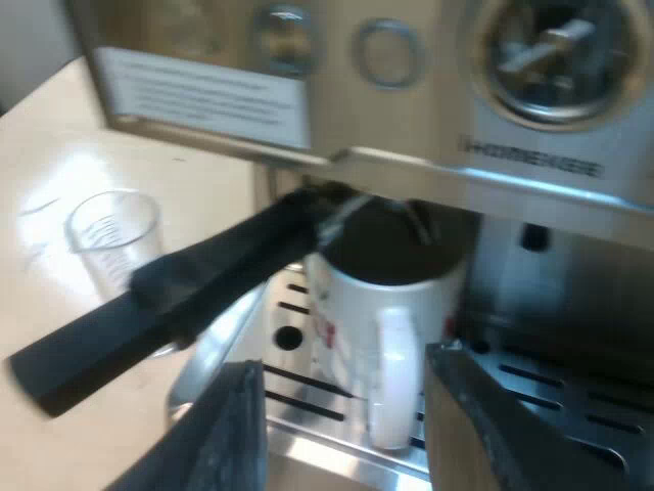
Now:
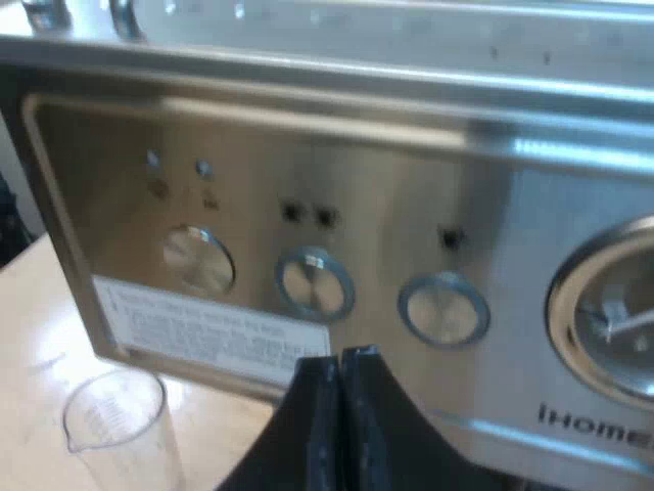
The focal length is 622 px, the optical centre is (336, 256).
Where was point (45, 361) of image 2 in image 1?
[37, 206]
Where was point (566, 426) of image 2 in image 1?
[479, 152]
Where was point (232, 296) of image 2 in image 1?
[219, 56]
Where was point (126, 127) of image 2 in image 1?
out of view
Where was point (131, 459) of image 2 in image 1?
[129, 263]
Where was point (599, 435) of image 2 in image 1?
[503, 157]
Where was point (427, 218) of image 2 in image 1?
out of view
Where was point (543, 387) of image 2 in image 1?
[462, 118]
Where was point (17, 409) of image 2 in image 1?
[15, 245]
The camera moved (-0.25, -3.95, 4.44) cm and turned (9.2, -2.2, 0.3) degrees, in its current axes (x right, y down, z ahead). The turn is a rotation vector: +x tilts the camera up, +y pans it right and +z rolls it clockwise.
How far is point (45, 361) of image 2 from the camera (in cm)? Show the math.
In image 1: (37, 206)
Lens distortion: small
Without the rotation = (37, 206) rotated by (-9.2, 2.2, -0.3) degrees = (66, 308)
Parallax in y = 308 - 361 = -53 px
Pixels from centre = 308 - 256 = 52 px
Depth = (focal length * move down - pixels from centre * move ahead) / parallax = (622 * (-3.95) - 52 * 4.44) / (-53) = (-2456.9 - 230.88) / (-53) = -2687.78 / (-53) = 50.7 cm
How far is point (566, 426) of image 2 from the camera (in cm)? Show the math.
In image 1: (479, 152)
Lens distortion: small
Without the rotation = (479, 152) rotated by (-9.2, 2.2, -0.3) degrees = (502, 252)
Parallax in y = 252 - 426 = -174 px
Pixels from centre = 252 - 256 = -4 px
Depth = (focal length * move down - pixels from centre * move ahead) / parallax = (622 * (-3.95) - (-4) * 4.44) / (-174) = (-2456.9 - (-17.76)) / (-174) = -2439.14 / (-174) = 14.0 cm
